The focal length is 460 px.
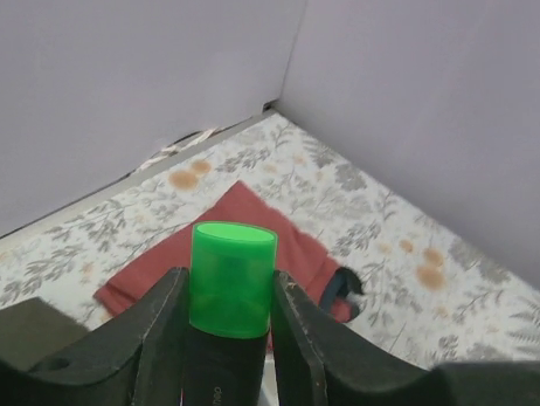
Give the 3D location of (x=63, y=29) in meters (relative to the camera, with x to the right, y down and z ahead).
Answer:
(-0.198, -0.166, 0.431)

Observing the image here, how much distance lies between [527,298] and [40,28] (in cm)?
66.9

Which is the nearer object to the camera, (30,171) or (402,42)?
(30,171)

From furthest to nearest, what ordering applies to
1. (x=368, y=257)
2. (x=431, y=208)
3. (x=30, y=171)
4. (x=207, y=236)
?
1. (x=431, y=208)
2. (x=368, y=257)
3. (x=30, y=171)
4. (x=207, y=236)

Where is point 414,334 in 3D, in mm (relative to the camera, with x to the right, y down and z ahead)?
(169, 154, 546)

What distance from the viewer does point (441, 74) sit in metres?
0.662

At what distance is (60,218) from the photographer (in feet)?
1.760

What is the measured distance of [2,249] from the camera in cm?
48.4

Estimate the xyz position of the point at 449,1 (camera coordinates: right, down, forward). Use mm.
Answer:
(230, -259, 620)

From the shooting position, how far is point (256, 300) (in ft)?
0.370

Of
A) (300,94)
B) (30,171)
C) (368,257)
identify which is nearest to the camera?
(30,171)

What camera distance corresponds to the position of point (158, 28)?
53.5cm

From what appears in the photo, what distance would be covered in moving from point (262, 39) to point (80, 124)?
1.071ft

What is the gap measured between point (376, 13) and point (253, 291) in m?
0.647

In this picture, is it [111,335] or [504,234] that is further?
[504,234]

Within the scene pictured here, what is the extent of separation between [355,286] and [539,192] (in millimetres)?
303

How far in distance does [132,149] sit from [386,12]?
0.407m

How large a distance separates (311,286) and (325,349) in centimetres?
45.1

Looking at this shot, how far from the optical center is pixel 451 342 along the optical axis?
21.73 inches

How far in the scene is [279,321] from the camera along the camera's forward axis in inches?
3.87

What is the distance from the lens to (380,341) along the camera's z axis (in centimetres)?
52.6

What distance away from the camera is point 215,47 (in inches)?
25.20
